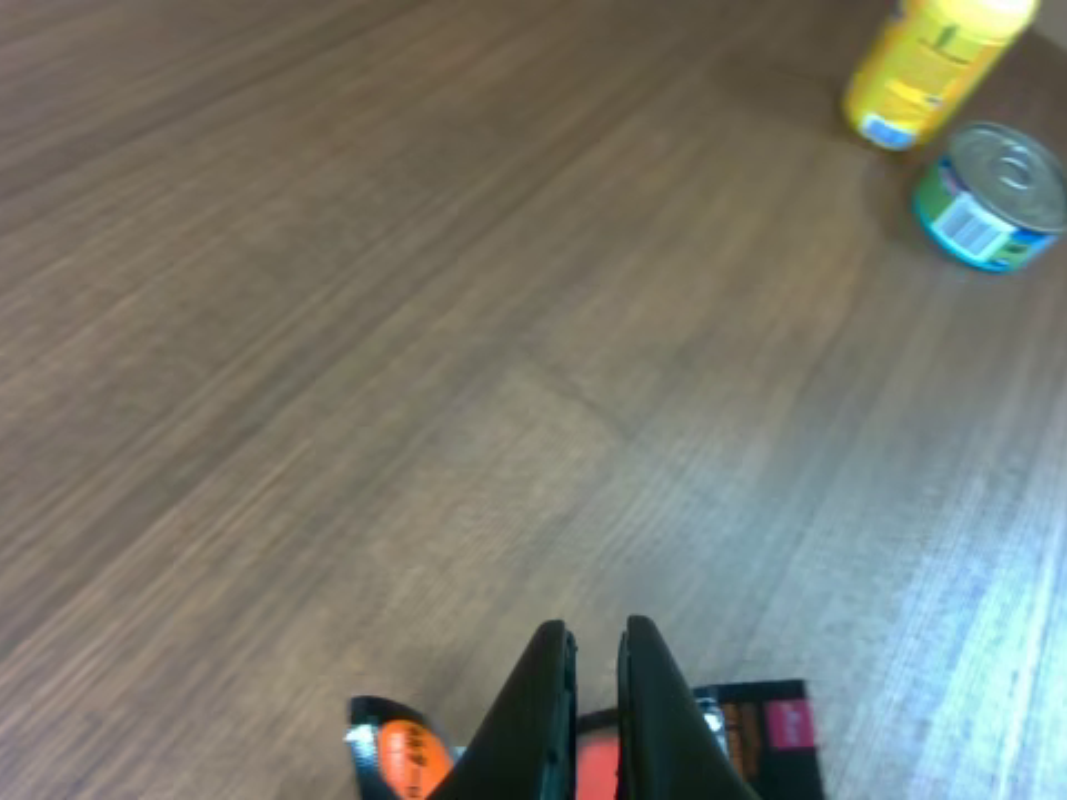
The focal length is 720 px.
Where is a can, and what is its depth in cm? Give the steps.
Location: (992, 201)
Edge pixels: (947, 150), (1045, 248)
Apparent span = sqrt((1045 - 947)^2 + (248 - 150)^2) = 139 px
Real span: about 6.8 cm
Depth = focal length * real span / apparent span = 720 * 6.8 / 139 = 35.2 cm
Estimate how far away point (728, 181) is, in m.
0.352
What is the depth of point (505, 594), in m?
0.230
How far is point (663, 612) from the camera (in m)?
0.239
